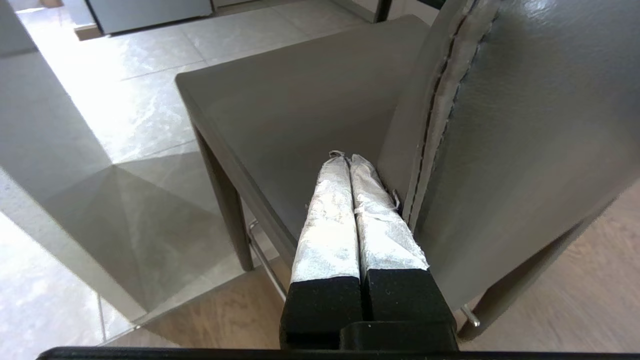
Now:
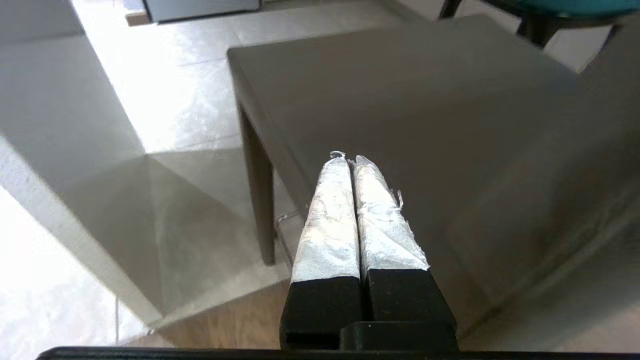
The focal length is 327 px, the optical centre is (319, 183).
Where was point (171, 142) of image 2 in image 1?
[137, 151]
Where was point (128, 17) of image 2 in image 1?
[77, 31]
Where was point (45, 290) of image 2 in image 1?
[26, 304]
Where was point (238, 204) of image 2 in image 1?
[209, 202]
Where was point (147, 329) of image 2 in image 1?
[133, 325]
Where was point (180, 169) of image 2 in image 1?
[149, 176]
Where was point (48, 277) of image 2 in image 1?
[28, 291]
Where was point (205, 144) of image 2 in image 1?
[171, 149]
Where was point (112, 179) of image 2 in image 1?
[83, 187]
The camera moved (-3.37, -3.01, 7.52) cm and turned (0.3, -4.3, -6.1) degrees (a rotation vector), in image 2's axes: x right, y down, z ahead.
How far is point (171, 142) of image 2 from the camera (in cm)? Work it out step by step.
Match in image 1: (137, 151)
Lens distortion: small
Without the rotation = (137, 151) rotated by (-0.3, 4.3, 6.1) degrees = (172, 137)
Shift in y = 137 - 142 = -5 px, too small to triangulate
Depth by eye: about 116.9 cm
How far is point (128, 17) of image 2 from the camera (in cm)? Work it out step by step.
Match in image 1: (77, 31)
Lens distortion: small
Without the rotation = (77, 31) rotated by (-0.3, 4.3, 6.1) degrees = (130, 18)
Shift in x = 130 - 128 = 2 px, too small to triangulate
Depth by eye: about 175.8 cm
